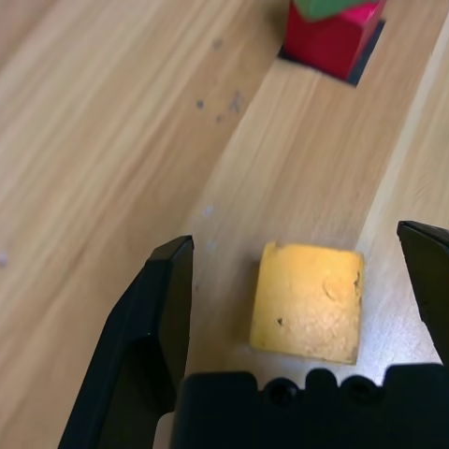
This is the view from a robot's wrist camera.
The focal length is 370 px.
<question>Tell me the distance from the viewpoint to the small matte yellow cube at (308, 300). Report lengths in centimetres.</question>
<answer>About 14.1 cm</answer>
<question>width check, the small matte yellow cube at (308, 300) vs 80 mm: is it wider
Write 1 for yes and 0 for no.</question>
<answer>0</answer>
